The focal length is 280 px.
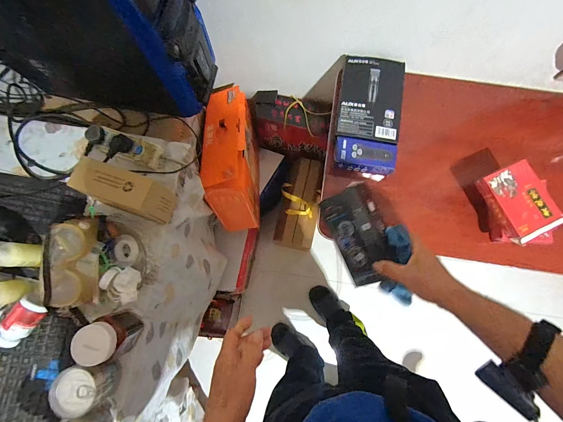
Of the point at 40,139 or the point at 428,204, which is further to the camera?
the point at 428,204

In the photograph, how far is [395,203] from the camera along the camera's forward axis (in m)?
0.751

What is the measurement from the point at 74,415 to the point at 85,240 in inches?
11.57

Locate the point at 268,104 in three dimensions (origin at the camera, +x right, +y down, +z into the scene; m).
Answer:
(-0.051, -0.414, 1.071)

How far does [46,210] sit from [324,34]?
0.933 m

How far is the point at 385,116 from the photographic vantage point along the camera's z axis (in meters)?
0.761

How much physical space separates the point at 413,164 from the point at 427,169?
4.3 cm

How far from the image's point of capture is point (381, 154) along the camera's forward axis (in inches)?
29.01

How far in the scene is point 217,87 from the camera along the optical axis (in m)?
1.055

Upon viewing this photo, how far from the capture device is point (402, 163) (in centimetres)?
80.7

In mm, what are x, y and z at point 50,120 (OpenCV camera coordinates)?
(-546, -214, 655)

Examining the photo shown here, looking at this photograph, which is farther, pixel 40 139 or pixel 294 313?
pixel 294 313

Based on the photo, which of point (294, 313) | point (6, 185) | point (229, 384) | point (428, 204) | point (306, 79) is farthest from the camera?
point (294, 313)

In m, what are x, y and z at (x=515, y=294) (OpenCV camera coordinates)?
(1.332, 0.473, 1.575)

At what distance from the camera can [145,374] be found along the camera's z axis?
0.615m

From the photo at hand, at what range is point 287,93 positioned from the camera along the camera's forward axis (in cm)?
105.2

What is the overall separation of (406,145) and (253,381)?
2.400 feet

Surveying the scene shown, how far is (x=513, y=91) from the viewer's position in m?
0.859

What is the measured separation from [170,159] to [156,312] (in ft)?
1.141

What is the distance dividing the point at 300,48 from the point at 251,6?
0.671 ft

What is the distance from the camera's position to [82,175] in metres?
0.508

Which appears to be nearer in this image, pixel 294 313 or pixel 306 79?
pixel 306 79

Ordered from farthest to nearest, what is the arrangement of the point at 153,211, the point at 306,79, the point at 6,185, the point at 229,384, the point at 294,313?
the point at 294,313 > the point at 306,79 > the point at 6,185 > the point at 153,211 > the point at 229,384
